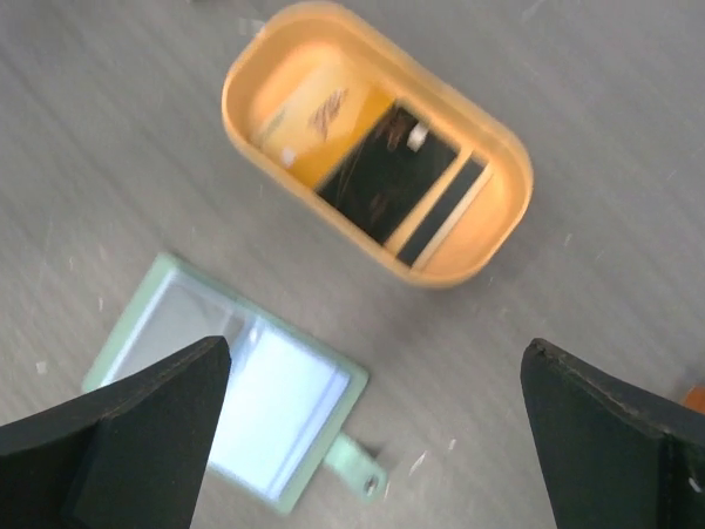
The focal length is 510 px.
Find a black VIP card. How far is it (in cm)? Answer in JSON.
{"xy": [381, 178], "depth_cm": 32.6}
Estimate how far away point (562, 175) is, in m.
0.334
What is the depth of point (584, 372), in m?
0.112
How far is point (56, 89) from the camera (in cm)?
34.7
